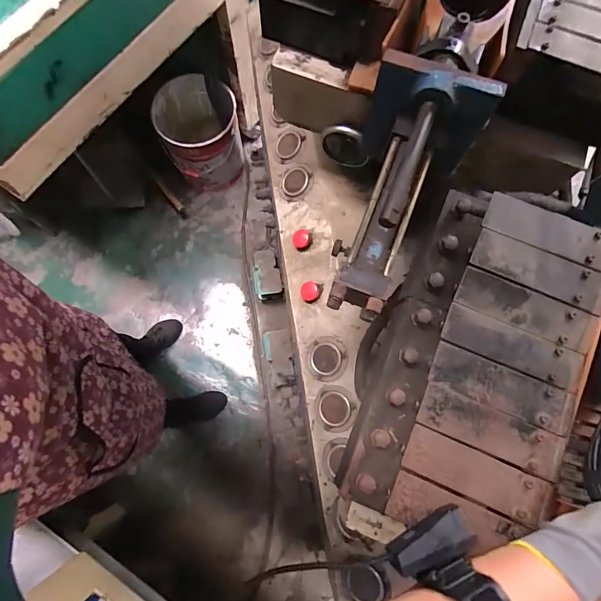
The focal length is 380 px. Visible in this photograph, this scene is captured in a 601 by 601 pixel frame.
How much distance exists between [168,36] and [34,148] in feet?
1.354

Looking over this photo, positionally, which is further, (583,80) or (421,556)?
(583,80)

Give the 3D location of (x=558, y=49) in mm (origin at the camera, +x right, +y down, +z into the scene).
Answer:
(328, -320, 482)

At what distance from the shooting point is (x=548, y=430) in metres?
0.411

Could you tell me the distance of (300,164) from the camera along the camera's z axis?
87.0cm

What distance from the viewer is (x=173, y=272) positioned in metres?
1.572

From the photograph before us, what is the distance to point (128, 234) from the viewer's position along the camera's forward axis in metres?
1.577

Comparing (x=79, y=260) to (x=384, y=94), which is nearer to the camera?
(x=384, y=94)

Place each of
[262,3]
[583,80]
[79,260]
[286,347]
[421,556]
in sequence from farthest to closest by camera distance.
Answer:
[79,260], [286,347], [262,3], [583,80], [421,556]

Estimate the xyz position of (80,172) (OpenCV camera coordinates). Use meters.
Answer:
(-0.879, -0.510, 1.512)

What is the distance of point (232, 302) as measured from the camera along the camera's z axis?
154.1 cm

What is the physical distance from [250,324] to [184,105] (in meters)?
0.901

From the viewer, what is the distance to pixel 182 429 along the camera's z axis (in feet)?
4.650

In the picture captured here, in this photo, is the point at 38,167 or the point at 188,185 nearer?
the point at 38,167

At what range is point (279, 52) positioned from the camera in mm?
621

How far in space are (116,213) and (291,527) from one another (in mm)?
1394

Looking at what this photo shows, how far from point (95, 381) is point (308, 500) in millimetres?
1103

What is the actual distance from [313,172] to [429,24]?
1.291ft

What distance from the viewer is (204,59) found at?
1.313 metres

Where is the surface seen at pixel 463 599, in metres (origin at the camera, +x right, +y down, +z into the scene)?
(0.117, 0.214, 0.271)

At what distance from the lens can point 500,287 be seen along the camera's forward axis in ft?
1.451

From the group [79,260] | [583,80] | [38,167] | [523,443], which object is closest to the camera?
[523,443]

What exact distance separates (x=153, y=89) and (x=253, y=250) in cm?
69.4
